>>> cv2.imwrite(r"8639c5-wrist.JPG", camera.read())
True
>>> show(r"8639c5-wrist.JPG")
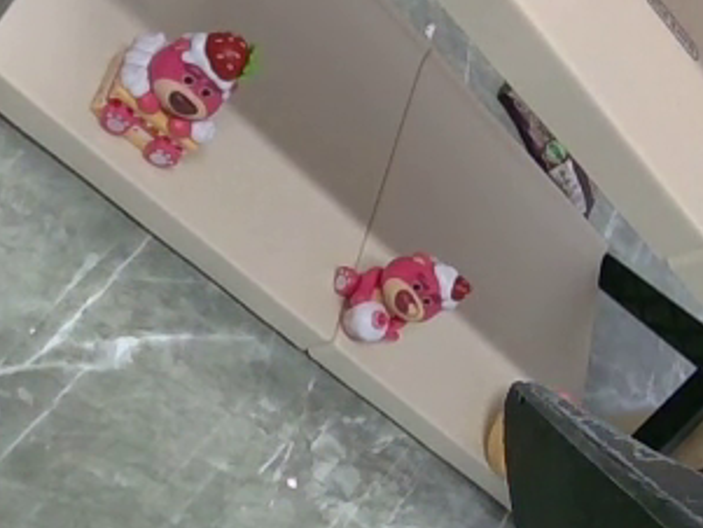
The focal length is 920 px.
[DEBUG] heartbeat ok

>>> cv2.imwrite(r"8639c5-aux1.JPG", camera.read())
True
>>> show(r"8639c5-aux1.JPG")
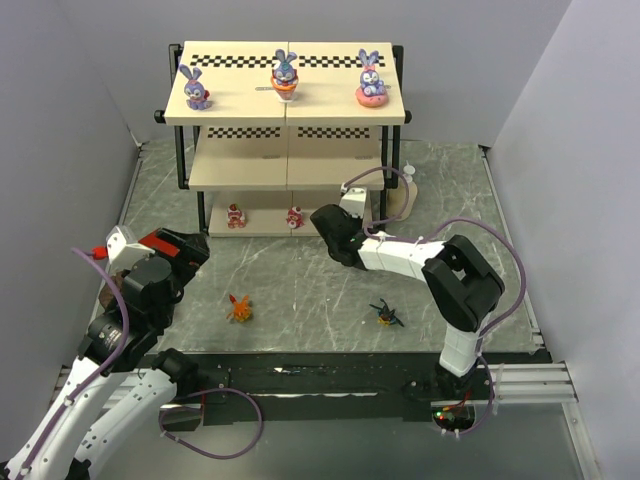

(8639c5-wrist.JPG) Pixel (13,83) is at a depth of 38 cm.
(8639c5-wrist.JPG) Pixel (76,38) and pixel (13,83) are 4 cm apart.
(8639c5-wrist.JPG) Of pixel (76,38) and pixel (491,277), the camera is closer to pixel (76,38).
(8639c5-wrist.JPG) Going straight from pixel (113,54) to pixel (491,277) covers 30 cm.
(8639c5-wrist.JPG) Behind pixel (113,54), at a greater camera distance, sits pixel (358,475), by 9 cm.
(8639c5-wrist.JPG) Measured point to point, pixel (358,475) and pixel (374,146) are 20 cm apart.
